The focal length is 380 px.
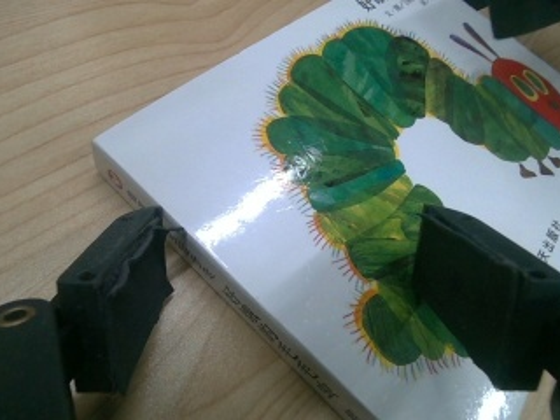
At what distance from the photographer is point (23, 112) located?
0.115 meters

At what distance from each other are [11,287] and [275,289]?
0.222 ft

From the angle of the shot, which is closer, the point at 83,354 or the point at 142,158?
the point at 83,354

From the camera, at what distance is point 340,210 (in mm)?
101

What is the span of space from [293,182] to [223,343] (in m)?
0.047

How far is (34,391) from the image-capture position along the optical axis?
0.044m

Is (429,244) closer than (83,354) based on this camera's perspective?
No

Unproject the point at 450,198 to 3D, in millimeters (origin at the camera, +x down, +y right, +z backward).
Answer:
(-3, 52, -119)

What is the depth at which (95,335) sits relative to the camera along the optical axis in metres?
0.062

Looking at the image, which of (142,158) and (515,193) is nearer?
(142,158)

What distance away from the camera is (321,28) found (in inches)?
5.75

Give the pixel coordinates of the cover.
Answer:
(408, 132)

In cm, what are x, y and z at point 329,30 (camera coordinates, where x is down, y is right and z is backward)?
(-6.9, 1.9, -14.8)

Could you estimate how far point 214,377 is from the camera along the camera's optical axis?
0.318ft

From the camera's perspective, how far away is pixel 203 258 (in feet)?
0.285

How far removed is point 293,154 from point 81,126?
2.81 inches

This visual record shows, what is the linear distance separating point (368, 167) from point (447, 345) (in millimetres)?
51

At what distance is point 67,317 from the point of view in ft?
0.199
